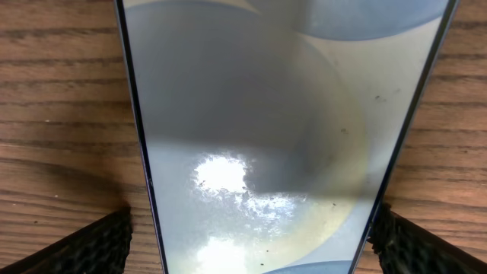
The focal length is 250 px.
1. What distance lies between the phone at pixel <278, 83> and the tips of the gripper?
2.3 inches
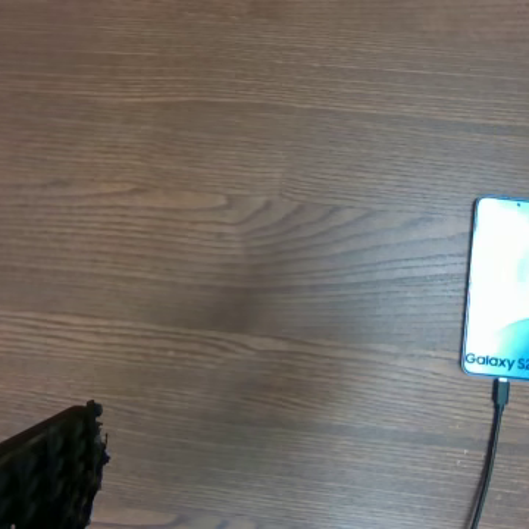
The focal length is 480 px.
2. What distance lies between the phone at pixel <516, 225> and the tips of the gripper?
14.7 inches
